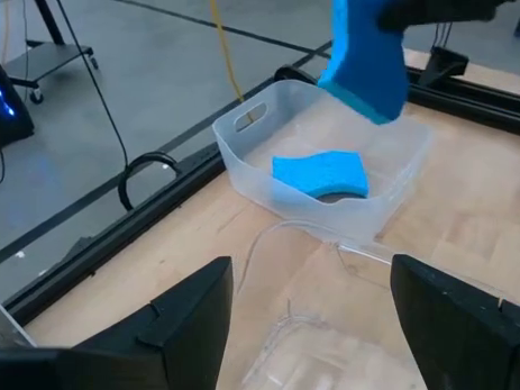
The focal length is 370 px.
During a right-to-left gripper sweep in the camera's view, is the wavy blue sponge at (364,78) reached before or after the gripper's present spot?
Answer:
before
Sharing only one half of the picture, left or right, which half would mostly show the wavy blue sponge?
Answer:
right
